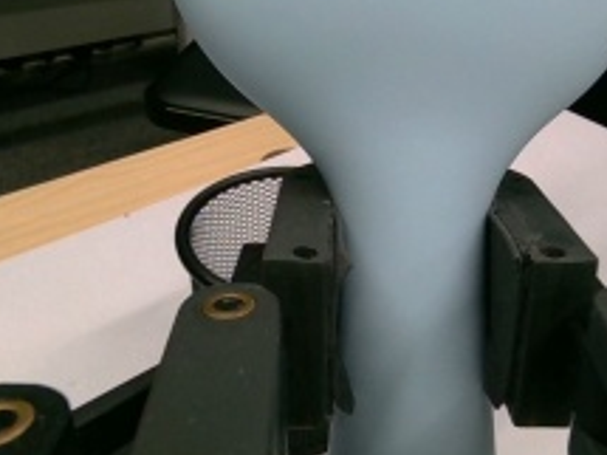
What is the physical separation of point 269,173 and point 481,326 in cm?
19.4

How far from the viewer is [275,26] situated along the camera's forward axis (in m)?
0.083

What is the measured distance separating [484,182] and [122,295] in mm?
296

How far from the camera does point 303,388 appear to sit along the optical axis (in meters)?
0.083

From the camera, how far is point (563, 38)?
7.8 cm

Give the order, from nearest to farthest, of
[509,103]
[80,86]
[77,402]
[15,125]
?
1. [509,103]
2. [77,402]
3. [15,125]
4. [80,86]

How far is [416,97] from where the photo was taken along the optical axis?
0.277ft

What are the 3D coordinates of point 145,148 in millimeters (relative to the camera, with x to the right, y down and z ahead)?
(-424, -216, 1710)

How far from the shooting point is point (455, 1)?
0.076 metres

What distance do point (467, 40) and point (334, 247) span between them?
1.33 inches

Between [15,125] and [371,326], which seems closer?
[371,326]

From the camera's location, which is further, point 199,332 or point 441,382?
point 441,382

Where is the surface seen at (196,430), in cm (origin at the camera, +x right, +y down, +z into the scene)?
(-0.9, 1.8, 5.6)

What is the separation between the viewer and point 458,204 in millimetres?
91

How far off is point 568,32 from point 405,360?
52 mm

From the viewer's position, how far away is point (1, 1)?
4.886ft

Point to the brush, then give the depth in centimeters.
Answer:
(410, 46), 8.0 centimeters

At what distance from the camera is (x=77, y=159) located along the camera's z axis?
1657mm
